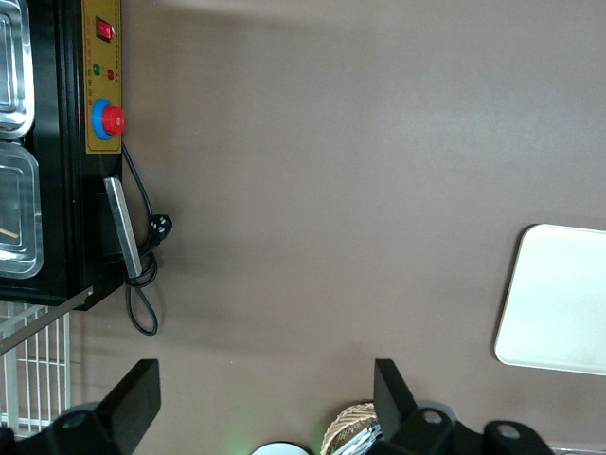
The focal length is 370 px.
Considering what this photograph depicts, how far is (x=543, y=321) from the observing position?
24.95 inches

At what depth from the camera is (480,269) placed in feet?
2.043

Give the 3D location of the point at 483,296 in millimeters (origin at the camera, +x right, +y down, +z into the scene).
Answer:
(308, 110, 633)

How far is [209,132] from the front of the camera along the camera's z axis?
585 mm

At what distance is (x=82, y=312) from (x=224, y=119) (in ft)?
1.404

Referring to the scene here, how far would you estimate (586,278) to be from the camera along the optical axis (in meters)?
0.620

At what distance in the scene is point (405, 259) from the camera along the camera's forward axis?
620mm

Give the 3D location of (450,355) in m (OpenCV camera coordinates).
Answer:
(0.260, 0.222, 0.658)

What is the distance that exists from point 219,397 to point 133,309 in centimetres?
22.6

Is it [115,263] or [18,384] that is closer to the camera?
[115,263]

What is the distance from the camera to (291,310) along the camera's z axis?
0.645 meters

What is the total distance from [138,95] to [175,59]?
0.266 ft

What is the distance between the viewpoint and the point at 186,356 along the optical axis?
66.9cm

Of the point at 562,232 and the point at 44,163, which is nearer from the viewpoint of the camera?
the point at 44,163

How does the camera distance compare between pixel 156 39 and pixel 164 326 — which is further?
pixel 164 326

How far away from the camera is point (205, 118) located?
22.87 inches

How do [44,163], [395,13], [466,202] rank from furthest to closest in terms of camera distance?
[466,202], [395,13], [44,163]

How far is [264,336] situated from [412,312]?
265 mm

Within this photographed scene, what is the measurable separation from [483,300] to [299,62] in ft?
1.637

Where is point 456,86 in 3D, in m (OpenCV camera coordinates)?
(0.233, -0.224, 0.563)

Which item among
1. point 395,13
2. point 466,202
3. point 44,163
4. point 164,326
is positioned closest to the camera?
point 44,163

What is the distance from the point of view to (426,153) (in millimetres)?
584

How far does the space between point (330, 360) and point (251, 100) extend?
467mm
